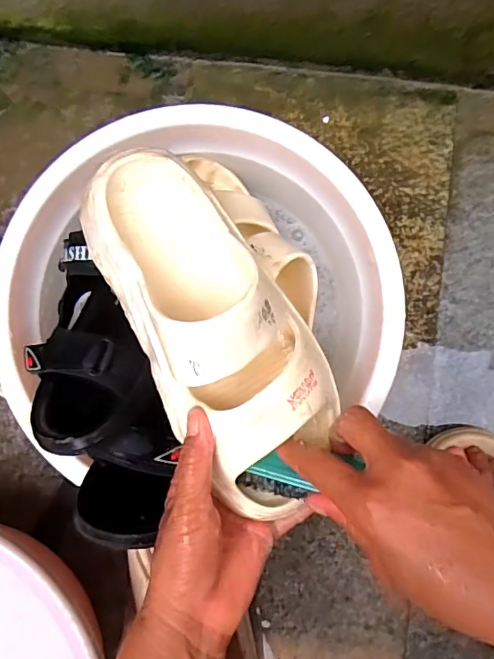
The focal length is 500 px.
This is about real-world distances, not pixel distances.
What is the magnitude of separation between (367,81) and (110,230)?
1.239ft

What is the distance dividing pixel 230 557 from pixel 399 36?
0.497 meters

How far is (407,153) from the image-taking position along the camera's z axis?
0.546 m

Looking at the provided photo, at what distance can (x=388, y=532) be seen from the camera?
25.5cm

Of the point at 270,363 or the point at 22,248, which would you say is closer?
the point at 270,363

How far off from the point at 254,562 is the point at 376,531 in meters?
0.107

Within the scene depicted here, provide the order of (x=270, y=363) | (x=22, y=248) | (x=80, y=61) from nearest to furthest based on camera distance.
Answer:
(x=270, y=363)
(x=22, y=248)
(x=80, y=61)

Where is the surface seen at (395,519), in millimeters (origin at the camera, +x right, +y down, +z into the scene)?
(76, 97, 255)

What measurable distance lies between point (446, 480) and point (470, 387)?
0.969 feet

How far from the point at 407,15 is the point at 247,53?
163mm

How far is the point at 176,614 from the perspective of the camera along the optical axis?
0.962ft

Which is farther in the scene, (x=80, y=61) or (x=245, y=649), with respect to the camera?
(x=80, y=61)

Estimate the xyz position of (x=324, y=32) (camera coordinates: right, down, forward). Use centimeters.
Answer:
(7.5, -29.0, 48.5)

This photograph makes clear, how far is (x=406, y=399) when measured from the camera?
53.2cm

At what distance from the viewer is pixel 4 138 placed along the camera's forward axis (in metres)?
0.563

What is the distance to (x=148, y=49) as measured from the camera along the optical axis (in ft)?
1.827

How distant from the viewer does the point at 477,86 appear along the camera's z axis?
53.4 centimetres

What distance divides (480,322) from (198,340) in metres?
0.370

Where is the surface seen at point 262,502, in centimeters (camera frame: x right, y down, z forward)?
(1.1, 12.0, 34.3)

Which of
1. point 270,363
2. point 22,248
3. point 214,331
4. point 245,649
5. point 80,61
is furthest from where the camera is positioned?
point 80,61

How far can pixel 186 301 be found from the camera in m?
0.362

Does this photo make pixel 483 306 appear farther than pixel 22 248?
Yes

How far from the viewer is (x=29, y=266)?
1.465 ft
